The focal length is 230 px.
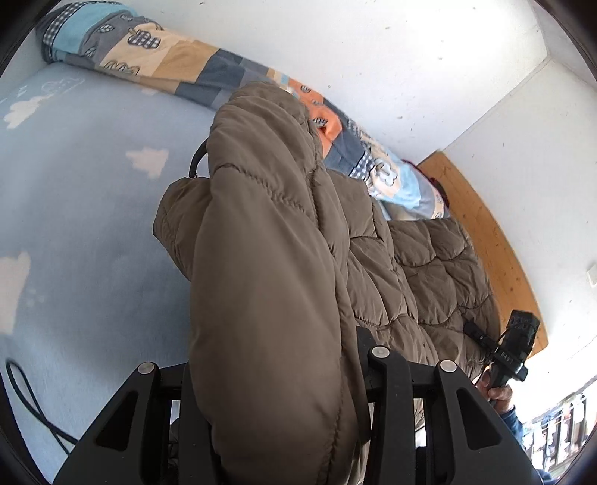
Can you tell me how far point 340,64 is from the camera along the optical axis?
31.06 inches

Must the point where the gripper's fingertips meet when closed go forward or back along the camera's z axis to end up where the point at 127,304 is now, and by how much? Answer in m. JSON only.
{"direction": "forward", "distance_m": 0.057}

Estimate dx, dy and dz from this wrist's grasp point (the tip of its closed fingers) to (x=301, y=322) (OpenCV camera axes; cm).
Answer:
(0.1, -1.4, -6.5)

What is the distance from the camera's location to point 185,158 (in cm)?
35.5

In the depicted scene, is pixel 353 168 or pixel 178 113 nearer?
pixel 178 113

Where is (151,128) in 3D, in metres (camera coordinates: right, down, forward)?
(-0.283, -0.235, 0.333)

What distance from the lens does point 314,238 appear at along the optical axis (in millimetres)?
88

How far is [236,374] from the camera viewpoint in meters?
0.052

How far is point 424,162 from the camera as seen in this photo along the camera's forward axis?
1.298 metres

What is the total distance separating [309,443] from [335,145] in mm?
740

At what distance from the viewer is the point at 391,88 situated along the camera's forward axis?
2.945 ft

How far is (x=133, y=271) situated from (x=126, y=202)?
0.102 m

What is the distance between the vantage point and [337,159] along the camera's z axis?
0.701m

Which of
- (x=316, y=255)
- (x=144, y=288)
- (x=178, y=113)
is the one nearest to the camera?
(x=316, y=255)

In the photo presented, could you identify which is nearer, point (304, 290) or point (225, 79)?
point (304, 290)

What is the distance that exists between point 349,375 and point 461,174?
4.876 feet

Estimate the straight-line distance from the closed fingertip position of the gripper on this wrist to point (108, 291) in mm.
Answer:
204

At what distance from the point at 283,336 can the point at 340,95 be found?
118.6 centimetres

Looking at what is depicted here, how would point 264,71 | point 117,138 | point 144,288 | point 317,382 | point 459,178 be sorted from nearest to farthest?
point 317,382
point 144,288
point 117,138
point 264,71
point 459,178

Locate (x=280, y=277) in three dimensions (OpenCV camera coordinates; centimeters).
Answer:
(-0.5, 0.8, 6.9)

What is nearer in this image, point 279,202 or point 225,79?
point 279,202

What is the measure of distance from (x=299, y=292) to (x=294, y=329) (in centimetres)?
1.2

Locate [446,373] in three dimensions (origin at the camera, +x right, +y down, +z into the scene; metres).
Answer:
(0.052, 0.043, 0.059)

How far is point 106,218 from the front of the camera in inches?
8.31

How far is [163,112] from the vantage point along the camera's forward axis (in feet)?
1.245

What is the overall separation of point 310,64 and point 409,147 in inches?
31.56

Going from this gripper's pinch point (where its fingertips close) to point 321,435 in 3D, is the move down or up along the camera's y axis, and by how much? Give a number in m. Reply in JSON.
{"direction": "down", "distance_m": 0.018}
